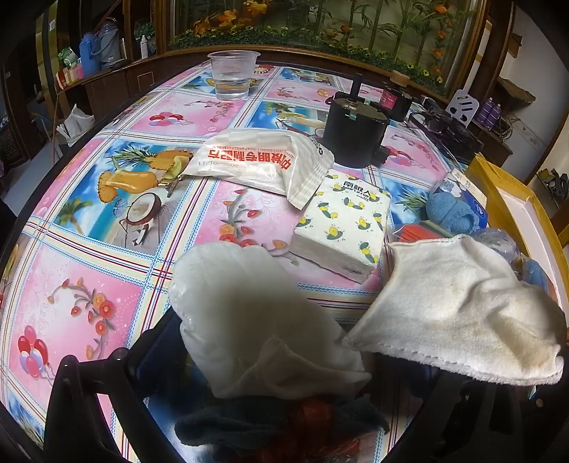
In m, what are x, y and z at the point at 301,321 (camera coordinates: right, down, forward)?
(0.008, 0.041, 0.096)

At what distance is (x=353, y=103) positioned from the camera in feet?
0.591

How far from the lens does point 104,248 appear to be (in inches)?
4.83

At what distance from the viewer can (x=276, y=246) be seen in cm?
14.5

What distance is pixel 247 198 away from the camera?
168mm

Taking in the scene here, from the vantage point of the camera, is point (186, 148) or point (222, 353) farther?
point (186, 148)

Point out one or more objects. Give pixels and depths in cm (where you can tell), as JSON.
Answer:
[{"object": "white snack bag", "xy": [259, 161], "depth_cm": 16.7}, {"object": "black motor", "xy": [357, 132], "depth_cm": 17.8}, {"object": "lemon-print tissue pack", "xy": [344, 222], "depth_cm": 13.0}, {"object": "dark cloth", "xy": [277, 424]}, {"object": "white towel", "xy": [461, 308], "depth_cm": 7.4}, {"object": "patterned tablecloth", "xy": [86, 298]}]

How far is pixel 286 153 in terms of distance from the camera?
155 millimetres

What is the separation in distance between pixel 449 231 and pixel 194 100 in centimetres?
36.1

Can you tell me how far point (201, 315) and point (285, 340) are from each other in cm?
3.8

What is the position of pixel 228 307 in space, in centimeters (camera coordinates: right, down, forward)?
(-2.5, 3.3, 9.2)

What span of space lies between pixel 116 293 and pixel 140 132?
0.652ft

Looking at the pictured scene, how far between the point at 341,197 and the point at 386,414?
0.142m

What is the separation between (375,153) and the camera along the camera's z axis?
203mm

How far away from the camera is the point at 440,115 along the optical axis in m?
0.346

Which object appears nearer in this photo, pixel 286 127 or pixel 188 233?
pixel 188 233

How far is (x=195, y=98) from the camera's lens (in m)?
0.277

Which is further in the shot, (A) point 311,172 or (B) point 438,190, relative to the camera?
(B) point 438,190
